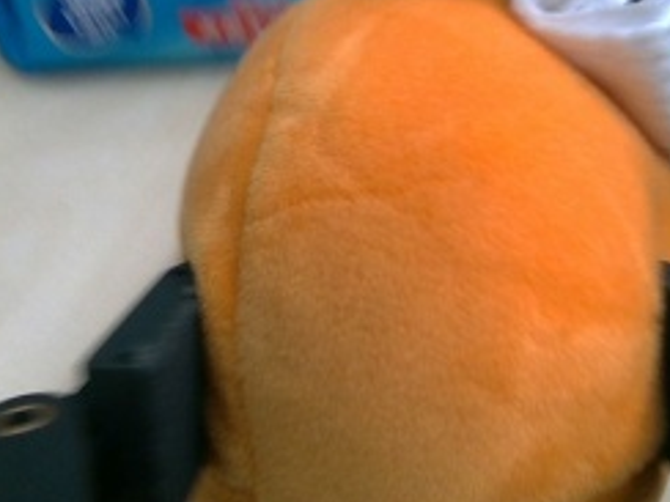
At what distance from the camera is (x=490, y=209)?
0.069 meters

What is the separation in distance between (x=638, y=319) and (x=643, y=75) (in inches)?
1.65

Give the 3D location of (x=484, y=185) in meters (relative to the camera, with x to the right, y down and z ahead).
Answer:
(0.018, -0.008, 0.070)

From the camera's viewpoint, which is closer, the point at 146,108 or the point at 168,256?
the point at 168,256

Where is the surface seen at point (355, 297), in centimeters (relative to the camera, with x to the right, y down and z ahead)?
(0.2, 0.5, 7.0)

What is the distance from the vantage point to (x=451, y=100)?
0.074 meters

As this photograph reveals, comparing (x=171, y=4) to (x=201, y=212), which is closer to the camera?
(x=201, y=212)

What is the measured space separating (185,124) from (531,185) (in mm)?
192

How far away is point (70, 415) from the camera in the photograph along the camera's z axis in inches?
2.51

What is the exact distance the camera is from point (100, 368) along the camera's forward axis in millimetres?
65

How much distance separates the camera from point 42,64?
23.2 centimetres

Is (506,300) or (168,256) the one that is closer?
(506,300)

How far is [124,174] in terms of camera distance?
0.217 meters

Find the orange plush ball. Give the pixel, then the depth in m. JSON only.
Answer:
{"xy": [435, 283], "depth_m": 0.069}

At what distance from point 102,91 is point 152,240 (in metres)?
0.078

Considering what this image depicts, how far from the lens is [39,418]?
64 mm

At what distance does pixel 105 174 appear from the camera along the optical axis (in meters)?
0.215

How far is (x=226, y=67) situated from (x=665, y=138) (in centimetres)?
20.5
